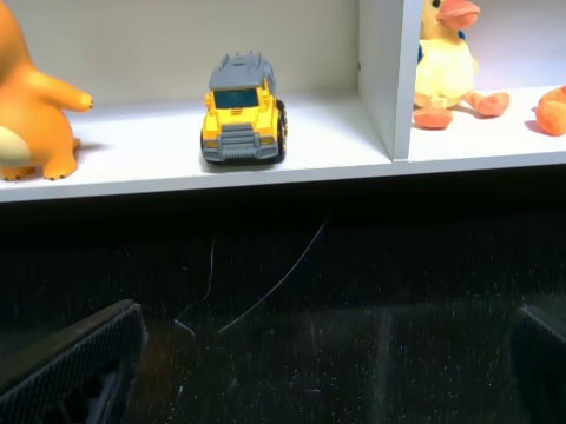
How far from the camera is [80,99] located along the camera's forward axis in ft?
0.99

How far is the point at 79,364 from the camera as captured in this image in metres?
0.08

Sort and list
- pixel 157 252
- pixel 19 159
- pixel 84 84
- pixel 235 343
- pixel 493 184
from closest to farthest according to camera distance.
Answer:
pixel 235 343, pixel 19 159, pixel 157 252, pixel 493 184, pixel 84 84

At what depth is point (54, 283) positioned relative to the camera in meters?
0.35

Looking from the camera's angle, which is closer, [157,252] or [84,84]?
[157,252]

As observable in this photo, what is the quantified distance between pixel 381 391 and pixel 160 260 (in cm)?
22.5

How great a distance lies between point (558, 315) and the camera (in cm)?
26.3

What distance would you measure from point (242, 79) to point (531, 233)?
0.955 ft

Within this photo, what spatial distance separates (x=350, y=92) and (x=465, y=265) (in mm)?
233

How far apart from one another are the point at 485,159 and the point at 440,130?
0.06 meters

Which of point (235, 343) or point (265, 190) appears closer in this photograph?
point (235, 343)

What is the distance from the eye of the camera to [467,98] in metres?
0.35

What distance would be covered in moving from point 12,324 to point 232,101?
0.25 m

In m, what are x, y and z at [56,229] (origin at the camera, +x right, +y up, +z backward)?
(-0.244, -0.018, -0.423)

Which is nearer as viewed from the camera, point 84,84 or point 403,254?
point 403,254

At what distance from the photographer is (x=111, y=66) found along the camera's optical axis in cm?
44.2

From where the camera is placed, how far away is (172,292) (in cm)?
32.3

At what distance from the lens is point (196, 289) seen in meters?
0.32

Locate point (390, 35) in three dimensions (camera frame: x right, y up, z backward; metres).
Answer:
(0.077, 0.126, -0.267)

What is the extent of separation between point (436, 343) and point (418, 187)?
210mm

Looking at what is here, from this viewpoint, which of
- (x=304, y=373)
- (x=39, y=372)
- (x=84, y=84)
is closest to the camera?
(x=39, y=372)

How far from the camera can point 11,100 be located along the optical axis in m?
0.28

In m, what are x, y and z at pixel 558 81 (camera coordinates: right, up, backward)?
(0.301, 0.142, -0.398)
